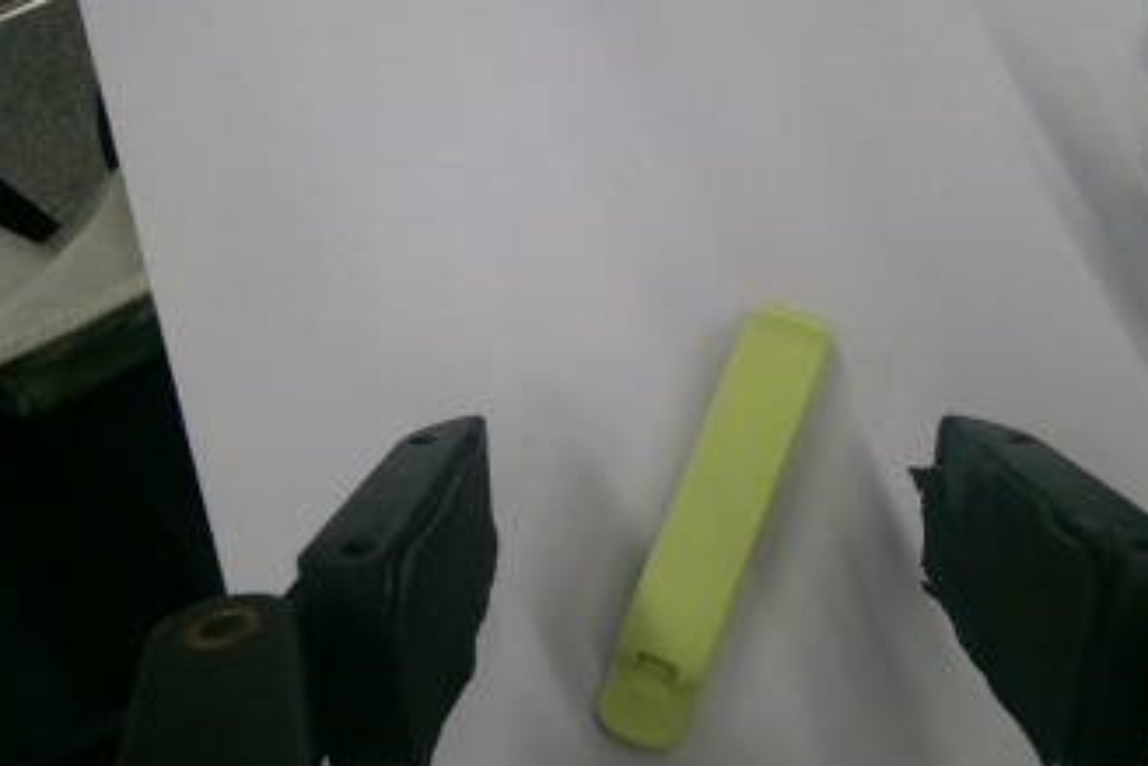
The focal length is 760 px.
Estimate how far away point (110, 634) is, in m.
0.155
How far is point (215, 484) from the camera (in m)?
0.127
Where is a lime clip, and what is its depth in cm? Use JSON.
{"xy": [712, 526], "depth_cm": 10.9}
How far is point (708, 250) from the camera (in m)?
0.125
